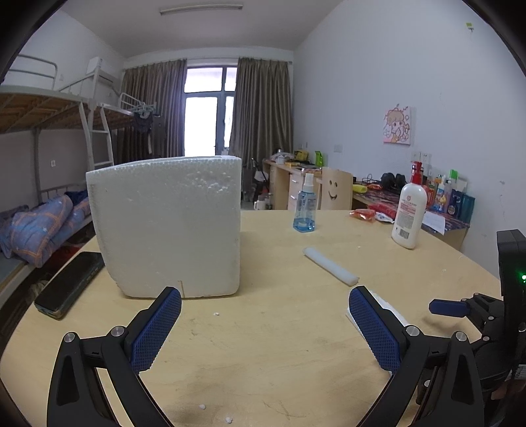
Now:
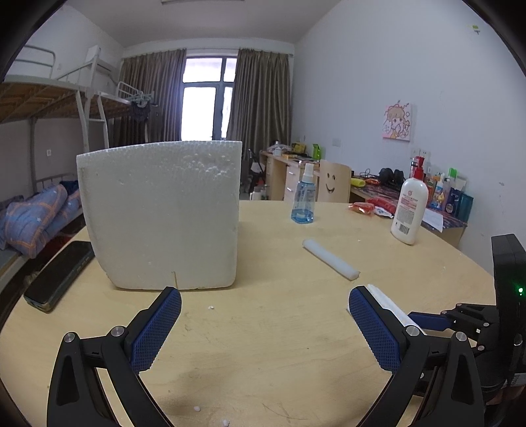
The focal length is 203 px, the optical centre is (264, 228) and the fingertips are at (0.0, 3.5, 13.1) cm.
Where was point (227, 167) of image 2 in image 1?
[228, 183]
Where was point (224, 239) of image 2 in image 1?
[227, 250]
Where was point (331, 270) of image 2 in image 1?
[330, 276]
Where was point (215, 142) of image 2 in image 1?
[216, 159]
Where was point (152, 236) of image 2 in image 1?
[160, 247]
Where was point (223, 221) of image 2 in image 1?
[225, 233]
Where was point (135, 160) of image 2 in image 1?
[142, 178]
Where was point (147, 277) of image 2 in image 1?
[155, 285]
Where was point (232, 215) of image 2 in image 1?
[233, 227]
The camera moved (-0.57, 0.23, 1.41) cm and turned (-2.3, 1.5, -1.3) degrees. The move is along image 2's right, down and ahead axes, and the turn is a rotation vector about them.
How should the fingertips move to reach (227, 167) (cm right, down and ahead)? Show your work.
Same point in image 1: (228, 183)
Lens distortion: small
With the camera's turn undone = (228, 183) rotated by (2.3, -1.5, 1.3) degrees = (223, 173)
Parallax in y = 173 - 167 = 6 px, too small to triangulate
Estimated depth: about 17.4 cm
Right of the camera: about -3.3 cm
Down from the camera: about -5.5 cm
From the fingertips = (right, down, depth) - fingertips = (-3.3, -5.5, 17.4) - (0.0, 3.5, 13.1) = (-3.3, -9.0, 4.3) cm
Is that point where the fingertips would close? no
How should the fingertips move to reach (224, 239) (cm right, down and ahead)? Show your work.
Same point in image 1: (227, 250)
Lens distortion: small
With the camera's turn undone = (227, 250) rotated by (2.3, -1.5, 1.3) degrees = (221, 241)
Parallax in x = 221 - 224 = -3 px, too small to triangulate
Estimated depth: about 20.3 cm
Right of the camera = (x - centre x) * depth / focal length = (224 - 264) * 20.3 / 203 = -4.0 cm
Down from the camera = (y - centre y) * depth / focal length = (239 - 228) * 20.3 / 203 = 1.1 cm
From the fingertips = (right, down, depth) - fingertips = (-4.0, 1.1, 20.3) - (0.0, 3.5, 13.1) = (-4.0, -2.4, 7.2) cm
Is that point where the fingertips would close? no
